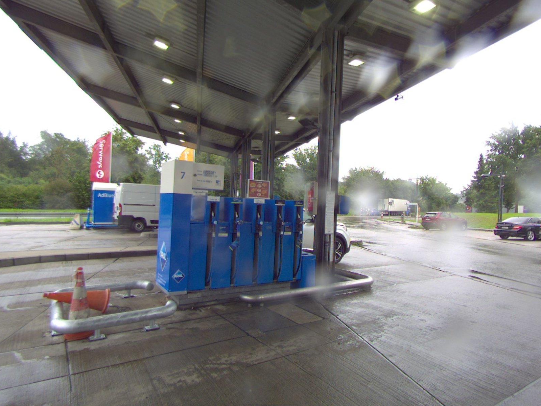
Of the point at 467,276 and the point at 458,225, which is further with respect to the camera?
the point at 458,225

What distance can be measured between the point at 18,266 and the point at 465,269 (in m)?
10.4

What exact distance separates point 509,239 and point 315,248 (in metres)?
17.3

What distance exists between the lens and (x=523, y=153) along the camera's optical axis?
156ft

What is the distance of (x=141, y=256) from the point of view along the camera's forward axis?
8769 millimetres

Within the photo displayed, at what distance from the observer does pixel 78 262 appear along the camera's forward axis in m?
7.84

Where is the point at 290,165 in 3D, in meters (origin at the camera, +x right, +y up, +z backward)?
(4.01, 6.97, -65.39)

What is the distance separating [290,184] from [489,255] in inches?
1922

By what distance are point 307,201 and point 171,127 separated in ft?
53.8

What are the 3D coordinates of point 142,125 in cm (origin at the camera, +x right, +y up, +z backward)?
(-782, 454, -2028)

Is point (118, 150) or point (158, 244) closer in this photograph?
point (158, 244)

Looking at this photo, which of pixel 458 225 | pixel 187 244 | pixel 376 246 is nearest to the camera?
pixel 187 244

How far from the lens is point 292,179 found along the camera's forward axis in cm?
6069

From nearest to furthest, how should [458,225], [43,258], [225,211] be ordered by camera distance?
1. [225,211]
2. [43,258]
3. [458,225]

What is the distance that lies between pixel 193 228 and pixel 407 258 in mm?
6906

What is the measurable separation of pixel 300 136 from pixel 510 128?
4515 cm

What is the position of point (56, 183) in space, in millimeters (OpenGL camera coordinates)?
(-24224, 2105, -37642)

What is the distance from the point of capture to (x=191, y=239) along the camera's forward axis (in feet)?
15.6

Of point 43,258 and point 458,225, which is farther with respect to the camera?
point 458,225

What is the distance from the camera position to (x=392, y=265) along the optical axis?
833 centimetres

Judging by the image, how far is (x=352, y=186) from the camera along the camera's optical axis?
75585 millimetres

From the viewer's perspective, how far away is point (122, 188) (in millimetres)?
16797

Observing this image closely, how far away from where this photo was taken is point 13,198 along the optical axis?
120 ft
